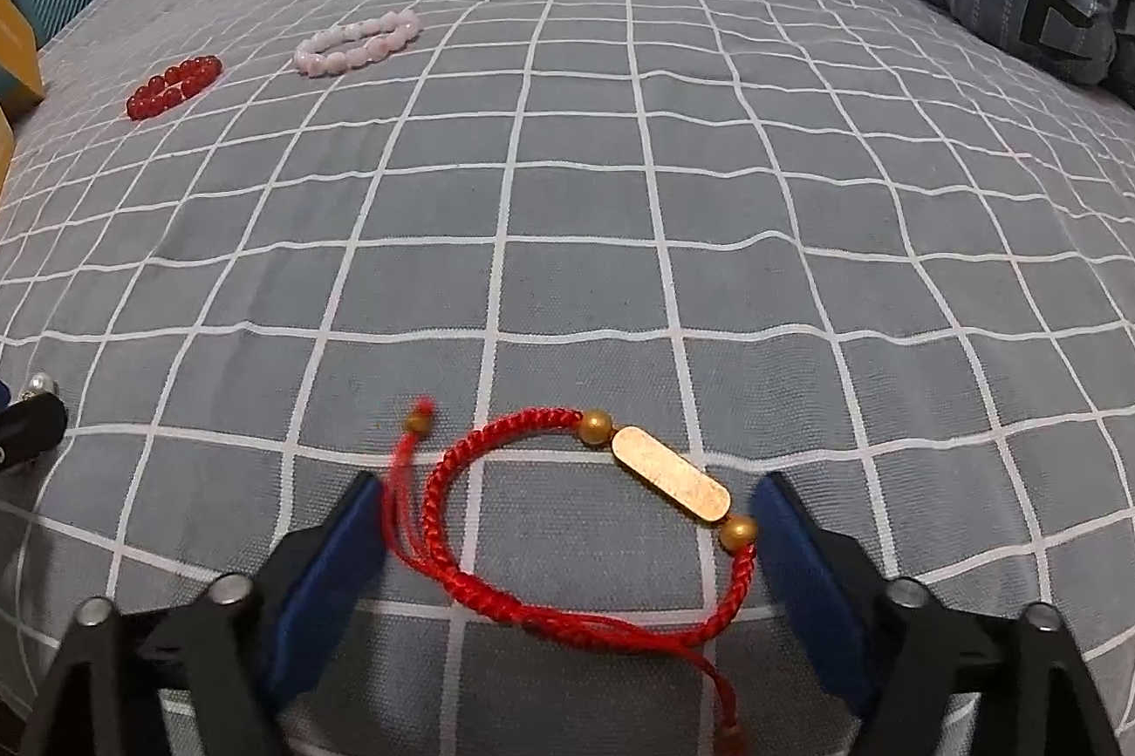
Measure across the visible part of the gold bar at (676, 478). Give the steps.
True span ≈ 2.9 cm
Endpoints: (614, 434), (726, 513)
Span in pixels = √((726 - 614)² + (513 - 434)²) = 137 px
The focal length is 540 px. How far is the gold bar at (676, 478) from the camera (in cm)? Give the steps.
Depth = focal length × true span / span in pixels = 540 × 2.9 / 137 = 11.4 cm
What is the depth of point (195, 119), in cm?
22.5
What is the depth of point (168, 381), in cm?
12.9
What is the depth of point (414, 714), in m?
0.084
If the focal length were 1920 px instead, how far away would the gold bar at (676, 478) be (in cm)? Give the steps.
Depth = focal length × true span / span in pixels = 1920 × 2.9 / 137 = 40.6 cm
